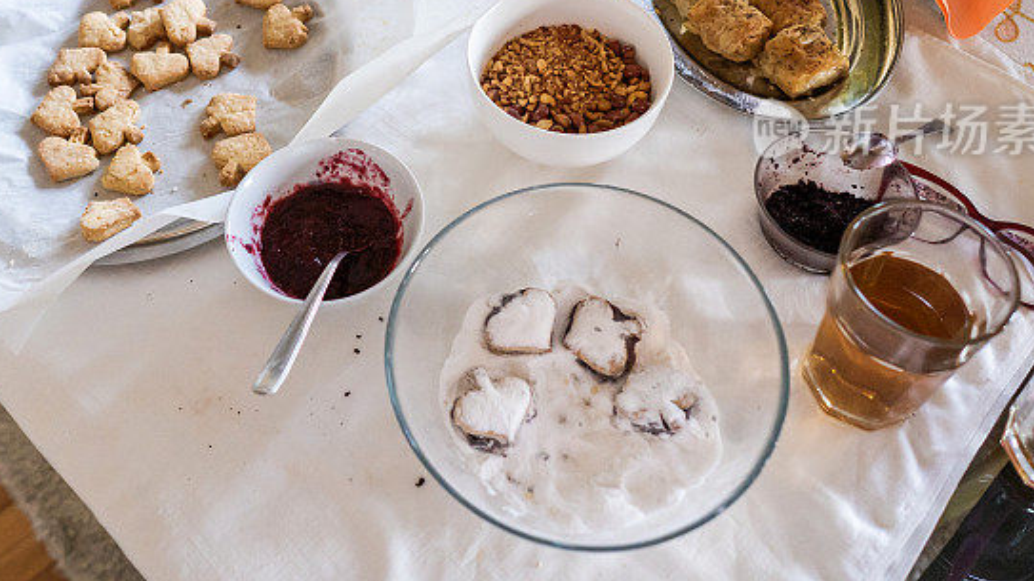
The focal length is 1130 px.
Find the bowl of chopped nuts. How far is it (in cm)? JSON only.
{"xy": [568, 73], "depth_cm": 69.0}
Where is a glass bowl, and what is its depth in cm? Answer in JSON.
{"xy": [604, 267], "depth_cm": 61.2}
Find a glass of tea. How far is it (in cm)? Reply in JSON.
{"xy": [907, 309], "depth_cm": 57.5}
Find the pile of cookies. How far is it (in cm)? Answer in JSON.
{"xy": [153, 63], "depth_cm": 76.5}
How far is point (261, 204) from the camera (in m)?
0.652
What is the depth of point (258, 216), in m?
0.650
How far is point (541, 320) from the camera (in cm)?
57.1
